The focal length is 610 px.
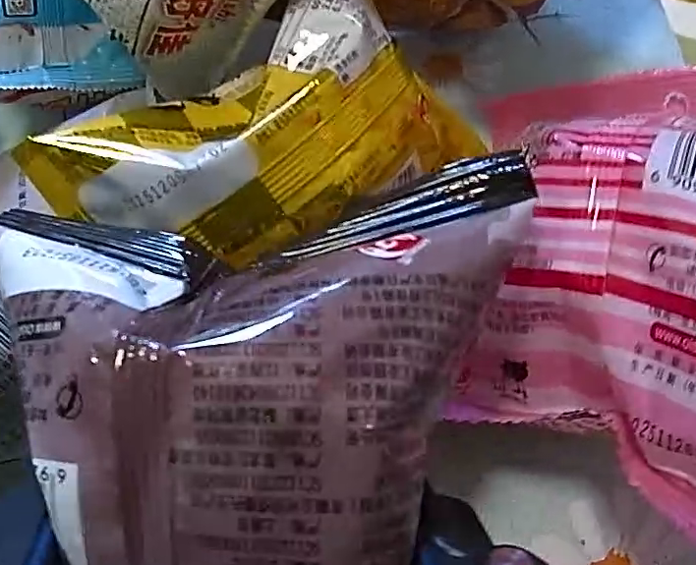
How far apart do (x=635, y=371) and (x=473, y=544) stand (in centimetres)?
4.0

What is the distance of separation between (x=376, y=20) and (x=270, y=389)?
0.11 m

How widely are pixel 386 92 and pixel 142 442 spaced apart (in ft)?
0.34

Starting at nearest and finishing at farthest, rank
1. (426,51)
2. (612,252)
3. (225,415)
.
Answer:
1. (225,415)
2. (612,252)
3. (426,51)

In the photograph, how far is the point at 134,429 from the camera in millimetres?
79

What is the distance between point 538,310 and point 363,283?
38 millimetres

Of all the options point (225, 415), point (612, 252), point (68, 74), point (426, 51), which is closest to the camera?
point (225, 415)

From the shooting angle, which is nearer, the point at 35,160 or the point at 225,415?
the point at 225,415

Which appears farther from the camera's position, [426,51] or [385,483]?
[426,51]

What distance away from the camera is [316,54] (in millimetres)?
138

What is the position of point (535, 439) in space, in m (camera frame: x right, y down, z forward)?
(0.049, 0.039, 0.146)

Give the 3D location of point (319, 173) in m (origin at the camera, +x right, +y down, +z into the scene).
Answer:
(-0.006, -0.024, 0.135)

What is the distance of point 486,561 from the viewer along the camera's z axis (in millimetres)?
81

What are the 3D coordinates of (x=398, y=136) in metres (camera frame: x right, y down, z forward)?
(0.013, -0.036, 0.147)

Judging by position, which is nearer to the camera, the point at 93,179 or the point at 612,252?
the point at 612,252

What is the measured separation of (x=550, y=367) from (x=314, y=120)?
7.3cm

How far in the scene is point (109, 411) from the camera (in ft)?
0.26

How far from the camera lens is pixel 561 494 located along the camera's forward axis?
0.14 metres

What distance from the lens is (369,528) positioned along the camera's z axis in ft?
0.26

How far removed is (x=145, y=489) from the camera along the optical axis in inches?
3.06

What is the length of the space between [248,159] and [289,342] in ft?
0.19

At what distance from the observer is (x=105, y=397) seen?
8.0 centimetres

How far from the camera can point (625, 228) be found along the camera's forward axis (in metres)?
0.10
